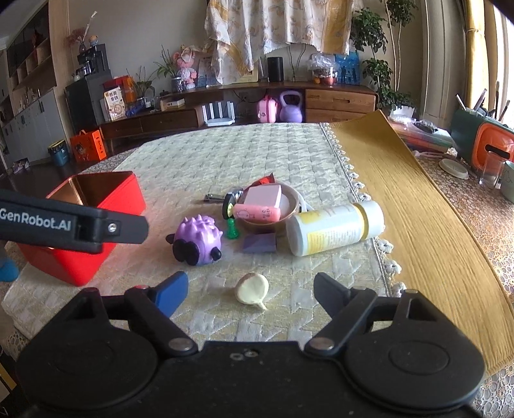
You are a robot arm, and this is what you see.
<question>closer one? the spiky toy / the block
Reply in plain English.</question>
<answer>The closer one is the spiky toy.</answer>
<question>Give the depth of the bottle relative to the camera. Reply in plain English.</question>
<answer>About 9.0 inches.</answer>
<question>Estimate how far from the lens the bowl is. Reply in plain English.</question>
<answer>11.1 inches.</answer>
